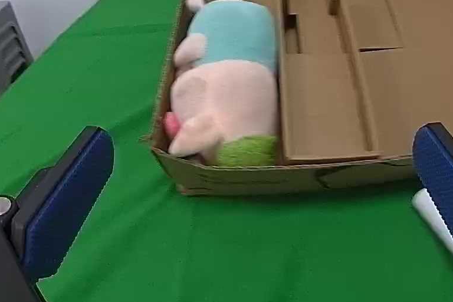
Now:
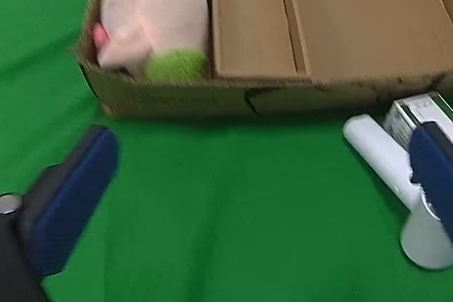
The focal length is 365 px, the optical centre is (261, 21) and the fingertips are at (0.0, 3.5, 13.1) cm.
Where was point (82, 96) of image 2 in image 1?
[156, 176]
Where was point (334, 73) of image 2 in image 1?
[403, 148]
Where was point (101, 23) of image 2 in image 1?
[172, 111]
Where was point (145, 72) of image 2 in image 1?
[217, 159]
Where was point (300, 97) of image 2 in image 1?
[370, 171]
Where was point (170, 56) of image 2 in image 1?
[240, 143]
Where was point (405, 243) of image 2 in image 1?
out of view
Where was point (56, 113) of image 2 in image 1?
[130, 191]
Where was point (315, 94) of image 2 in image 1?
[385, 168]
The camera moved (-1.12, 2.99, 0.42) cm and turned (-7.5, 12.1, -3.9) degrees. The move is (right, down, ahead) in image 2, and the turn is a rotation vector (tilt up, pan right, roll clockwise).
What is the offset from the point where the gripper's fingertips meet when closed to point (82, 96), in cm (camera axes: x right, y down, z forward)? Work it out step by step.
In image 1: (156, 176)
Lens distortion: too large to triangulate
Depth ≈ 31.7 cm
Right of the camera ≈ -17.3 cm
Down from the camera ≈ 7.3 cm
Offset = (right, down, depth) - fingertips = (-17.3, 7.3, 31.7) - (0.0, 3.5, 13.1) = (-17.3, 3.8, 18.6) cm
Between the fingers? no
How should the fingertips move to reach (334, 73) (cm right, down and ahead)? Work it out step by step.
In image 1: (403, 148)
Lens distortion: too large to triangulate
Depth ≈ 37.1 cm
Right of the camera ≈ 7.6 cm
Down from the camera ≈ 5.4 cm
Offset = (right, down, depth) - fingertips = (7.6, 5.4, 37.1) - (0.0, 3.5, 13.1) = (7.6, 1.9, 24.0) cm
Between the fingers? no
